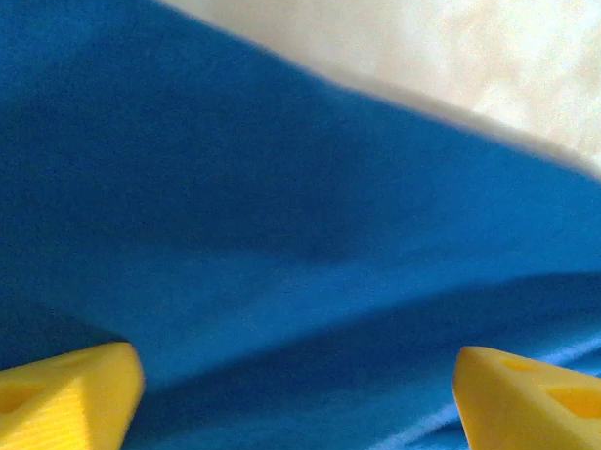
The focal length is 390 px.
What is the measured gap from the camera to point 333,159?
10.5 centimetres

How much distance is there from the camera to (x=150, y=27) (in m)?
0.08

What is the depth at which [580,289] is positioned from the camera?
0.598 ft

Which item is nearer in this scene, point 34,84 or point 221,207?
point 34,84

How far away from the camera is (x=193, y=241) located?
90mm

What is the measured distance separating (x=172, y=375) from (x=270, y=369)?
0.03 meters

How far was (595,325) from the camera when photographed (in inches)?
7.09

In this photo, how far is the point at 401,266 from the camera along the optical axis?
0.413 feet

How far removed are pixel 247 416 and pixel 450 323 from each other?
83 millimetres

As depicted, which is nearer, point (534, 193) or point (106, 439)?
point (106, 439)

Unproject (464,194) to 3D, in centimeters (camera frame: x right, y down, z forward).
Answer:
(5.6, -1.0, 13.1)

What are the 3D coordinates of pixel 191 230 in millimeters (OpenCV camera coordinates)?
(-26, 1, 89)

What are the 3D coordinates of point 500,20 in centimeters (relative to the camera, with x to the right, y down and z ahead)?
(6.5, -6.7, 12.6)

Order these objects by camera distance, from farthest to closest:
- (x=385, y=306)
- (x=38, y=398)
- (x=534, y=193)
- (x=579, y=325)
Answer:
(x=579, y=325) > (x=534, y=193) > (x=385, y=306) > (x=38, y=398)

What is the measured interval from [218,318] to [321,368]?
4.1 cm

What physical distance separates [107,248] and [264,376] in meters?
0.06

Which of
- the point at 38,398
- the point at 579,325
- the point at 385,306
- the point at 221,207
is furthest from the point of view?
the point at 579,325

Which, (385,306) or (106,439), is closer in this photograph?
(106,439)

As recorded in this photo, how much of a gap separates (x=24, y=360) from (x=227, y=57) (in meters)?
0.08

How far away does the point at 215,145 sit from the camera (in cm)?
8.8

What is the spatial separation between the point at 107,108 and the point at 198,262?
0.04 metres

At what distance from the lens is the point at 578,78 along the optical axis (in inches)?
6.08

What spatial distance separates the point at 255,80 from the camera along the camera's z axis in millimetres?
90
